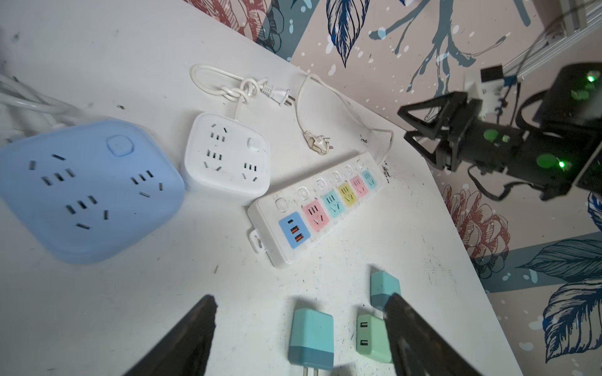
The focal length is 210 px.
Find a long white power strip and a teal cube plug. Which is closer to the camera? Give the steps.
Long white power strip: pixel (293, 216), depth ~ 25.8 cm
Teal cube plug: pixel (312, 334), depth ~ 21.1 cm
Compare the depths: 21.1 < 25.8
Answer: teal cube plug
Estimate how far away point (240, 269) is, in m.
0.223
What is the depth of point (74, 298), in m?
0.152
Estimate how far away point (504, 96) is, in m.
0.314
